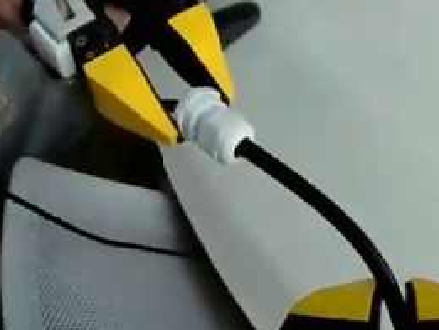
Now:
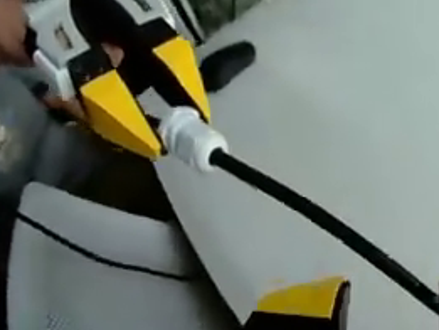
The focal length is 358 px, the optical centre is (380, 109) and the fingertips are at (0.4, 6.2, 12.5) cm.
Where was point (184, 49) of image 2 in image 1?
[204, 21]
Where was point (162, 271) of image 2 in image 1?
[157, 247]
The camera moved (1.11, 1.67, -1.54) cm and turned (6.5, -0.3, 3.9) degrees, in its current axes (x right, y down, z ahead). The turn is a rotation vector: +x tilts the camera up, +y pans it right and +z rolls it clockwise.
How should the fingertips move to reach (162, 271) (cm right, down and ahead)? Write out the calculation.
Match in image 1: (157, 247)
Lens distortion: too large to triangulate
Depth by eye ≈ 25.9 cm
Right of the camera ≈ -20.1 cm
Down from the camera ≈ 15.0 cm
Offset = (right, down, depth) - fingertips = (-20.1, 15.0, 25.9) - (0.4, 6.2, 12.5) = (-20.5, 8.8, 13.4) cm
Between the fingers? no
